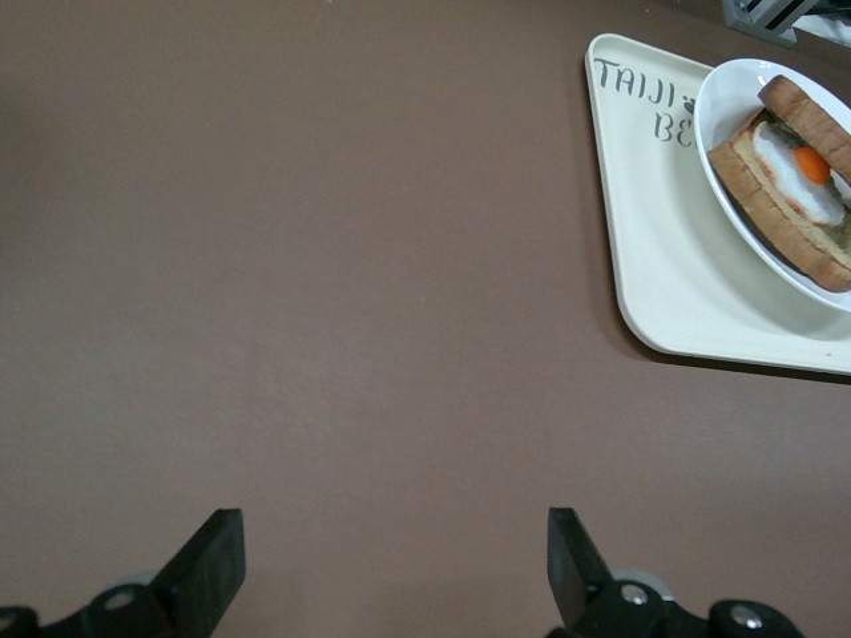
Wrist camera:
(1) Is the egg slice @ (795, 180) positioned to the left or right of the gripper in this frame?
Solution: The lateral correction needed for the egg slice @ (795, 180) is to the right.
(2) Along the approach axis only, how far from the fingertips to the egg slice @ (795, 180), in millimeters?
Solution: In the gripper's forward direction, the gap from the tips to the egg slice @ (795, 180) measures 212 mm.
